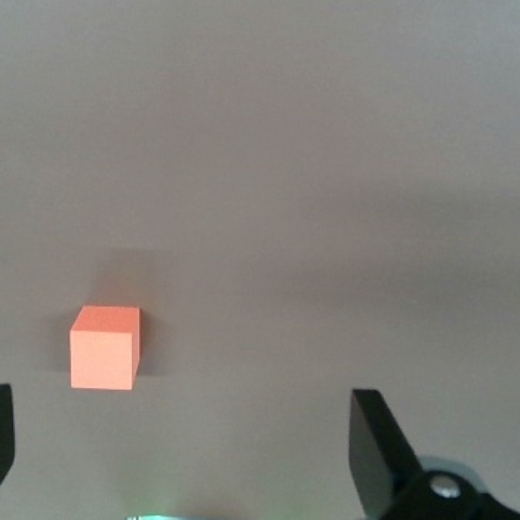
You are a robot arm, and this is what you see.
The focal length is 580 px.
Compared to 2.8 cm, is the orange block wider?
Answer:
Yep
